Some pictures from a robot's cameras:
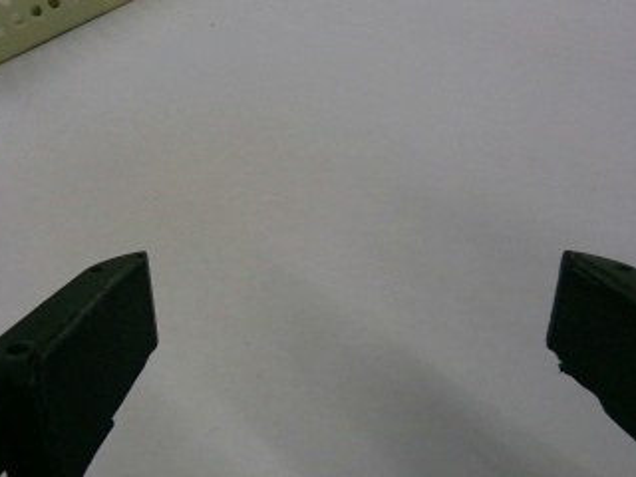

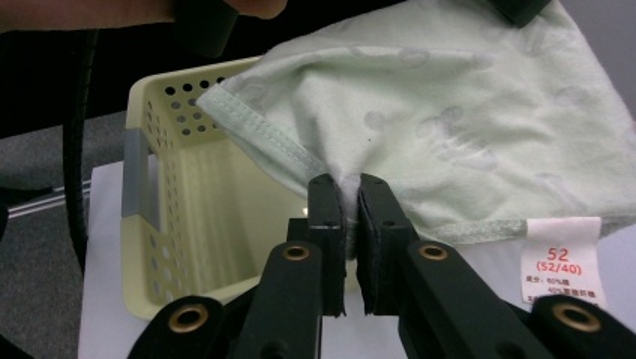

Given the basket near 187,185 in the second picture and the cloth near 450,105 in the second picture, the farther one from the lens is the basket.
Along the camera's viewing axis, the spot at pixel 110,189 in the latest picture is 30.5 centimetres out.
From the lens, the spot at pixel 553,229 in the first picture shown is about 16.9 centimetres away.
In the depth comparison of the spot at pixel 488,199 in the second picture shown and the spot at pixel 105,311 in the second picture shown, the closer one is the spot at pixel 488,199 in the second picture shown.
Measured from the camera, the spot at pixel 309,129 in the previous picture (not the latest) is 22.6 centimetres away.
